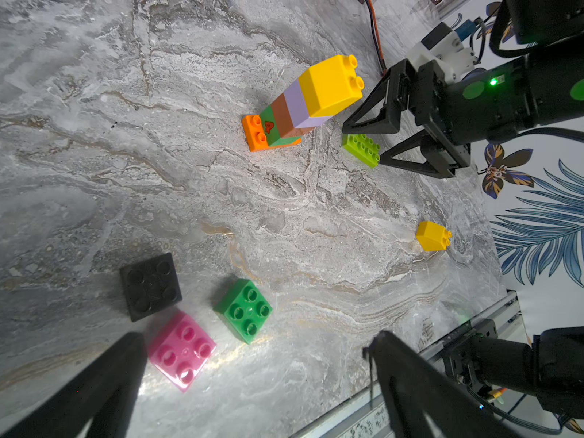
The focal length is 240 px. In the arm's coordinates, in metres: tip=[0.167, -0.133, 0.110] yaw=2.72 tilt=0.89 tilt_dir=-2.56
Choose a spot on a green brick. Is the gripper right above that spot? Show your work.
Green brick: pixel (244, 307)
Going straight down, the gripper lands at: (189, 315)
Gap right in the image ≈ 0.042 m
Gap up in the image ≈ 0.002 m
Image right, in the arm's axes = (cos(yaw), sin(yaw)) = (cos(2.72), sin(2.72)) = (-0.912, 0.409)
Image up, in the arm's axes = (-sin(yaw), cos(yaw)) = (-0.409, -0.912)
Move = gap right × image right + gap up × image up = 0.042 × (-0.912, 0.409) + 0.002 × (-0.409, -0.912) = (-0.039, 0.015) m
Target = tip + move = (0.167, -0.133) + (-0.039, 0.015) = (0.128, -0.118) m
Length of the move = √((-0.039)² + 0.015²) = 0.042 m
Lined up (within 0.02 m)? 0.042 ≥ 0.02, so no
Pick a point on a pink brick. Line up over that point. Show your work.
Pink brick: pixel (181, 349)
Going straight down, the gripper lands at: (189, 315)
Gap right in the image ≈ -0.003 m
Gap up in the image ≈ -0.019 m
Image right, in the arm's axes = (cos(yaw), sin(yaw)) = (cos(2.72), sin(2.72)) = (-0.912, 0.409)
Image up, in the arm's axes = (-sin(yaw), cos(yaw)) = (-0.409, -0.912)
Move = gap right × image right + gap up × image up = -0.003 × (-0.912, 0.409) + (-0.019) × (-0.409, -0.912) = (0.011, 0.016) m
Target = tip + move = (0.167, -0.133) + (0.011, 0.016) = (0.178, -0.117) m
Length of the move = √(0.011² + 0.016²) = 0.019 m
Lined up before moving (within 0.02 m)? 0.019 < 0.02, so yes
